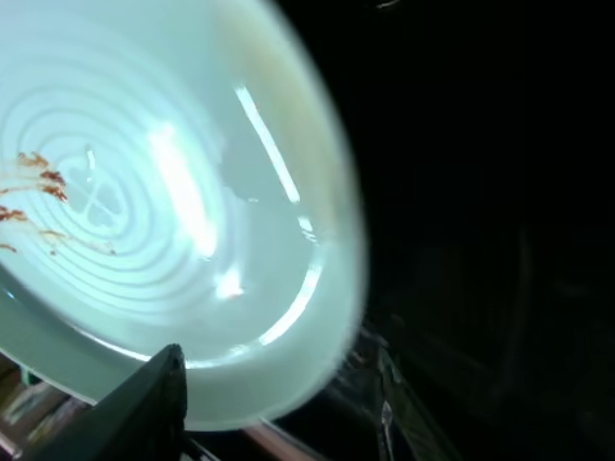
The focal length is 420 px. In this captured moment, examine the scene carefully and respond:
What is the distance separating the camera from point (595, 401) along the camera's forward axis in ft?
0.387

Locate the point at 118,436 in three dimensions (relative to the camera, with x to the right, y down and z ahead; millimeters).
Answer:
(-28, 30, 59)

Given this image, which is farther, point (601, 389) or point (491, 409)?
point (491, 409)

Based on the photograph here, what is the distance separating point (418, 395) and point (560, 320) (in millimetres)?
56

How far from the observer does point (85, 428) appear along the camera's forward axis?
2.37 inches

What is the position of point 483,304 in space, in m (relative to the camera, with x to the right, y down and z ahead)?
(0.047, 0.020, 0.115)

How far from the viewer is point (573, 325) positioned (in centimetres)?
10.7

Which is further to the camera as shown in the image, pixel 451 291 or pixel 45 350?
pixel 45 350

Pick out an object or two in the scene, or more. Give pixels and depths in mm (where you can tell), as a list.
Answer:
- tray (536, 192): 92 mm
- plate (113, 192)

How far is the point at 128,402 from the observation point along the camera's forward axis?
6.8 centimetres

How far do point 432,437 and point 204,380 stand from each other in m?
0.105

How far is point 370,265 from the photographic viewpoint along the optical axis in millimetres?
125

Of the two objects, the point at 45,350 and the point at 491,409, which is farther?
the point at 45,350

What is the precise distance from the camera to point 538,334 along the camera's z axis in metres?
0.113

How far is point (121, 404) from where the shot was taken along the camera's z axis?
6.7cm

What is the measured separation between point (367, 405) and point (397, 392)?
96 mm

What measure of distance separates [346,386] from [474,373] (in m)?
0.054

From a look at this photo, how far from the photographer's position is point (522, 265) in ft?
0.341
